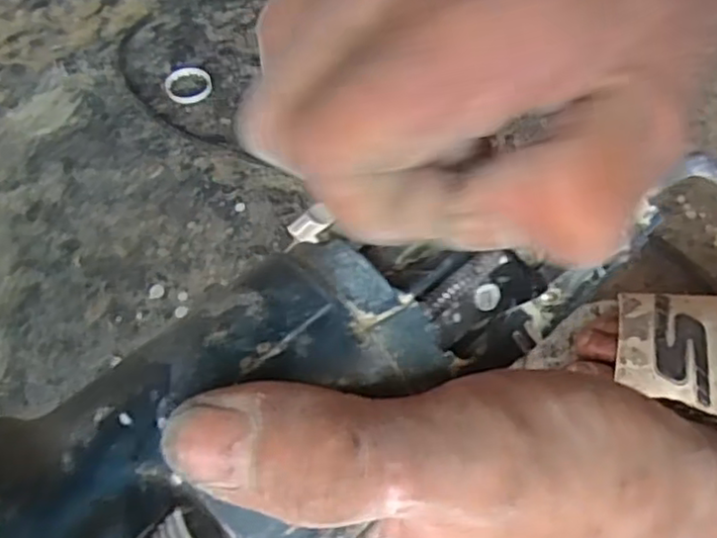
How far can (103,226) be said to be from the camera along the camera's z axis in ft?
1.80

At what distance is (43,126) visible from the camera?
0.61 metres

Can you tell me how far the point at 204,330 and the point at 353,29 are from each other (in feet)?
0.21

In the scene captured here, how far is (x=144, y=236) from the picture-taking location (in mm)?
542

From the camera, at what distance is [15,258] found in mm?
531

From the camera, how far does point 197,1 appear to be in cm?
70.7

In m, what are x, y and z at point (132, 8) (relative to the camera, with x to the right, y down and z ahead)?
(-0.238, -0.273, 0.706)

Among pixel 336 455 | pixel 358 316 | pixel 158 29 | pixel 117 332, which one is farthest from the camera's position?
pixel 158 29

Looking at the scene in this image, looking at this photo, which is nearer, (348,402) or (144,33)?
(348,402)

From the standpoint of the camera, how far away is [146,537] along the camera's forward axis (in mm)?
114

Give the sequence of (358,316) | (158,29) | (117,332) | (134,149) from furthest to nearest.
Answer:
(158,29)
(134,149)
(117,332)
(358,316)

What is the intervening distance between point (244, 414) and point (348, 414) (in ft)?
0.06

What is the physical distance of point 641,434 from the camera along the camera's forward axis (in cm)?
13.7

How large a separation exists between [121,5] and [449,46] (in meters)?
0.70

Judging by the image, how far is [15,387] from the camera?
466 millimetres

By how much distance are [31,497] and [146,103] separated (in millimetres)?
557

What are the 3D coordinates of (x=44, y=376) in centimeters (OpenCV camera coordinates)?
(-22.0, 7.5, 47.3)

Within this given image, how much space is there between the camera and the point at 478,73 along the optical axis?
0.11 meters

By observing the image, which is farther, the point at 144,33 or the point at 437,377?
the point at 144,33

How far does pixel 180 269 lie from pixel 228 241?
44 mm

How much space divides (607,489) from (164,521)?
0.276 feet

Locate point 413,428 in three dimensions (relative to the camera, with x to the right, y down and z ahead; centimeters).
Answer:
(1.0, 2.8, 11.8)

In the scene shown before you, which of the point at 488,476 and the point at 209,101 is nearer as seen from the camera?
the point at 488,476
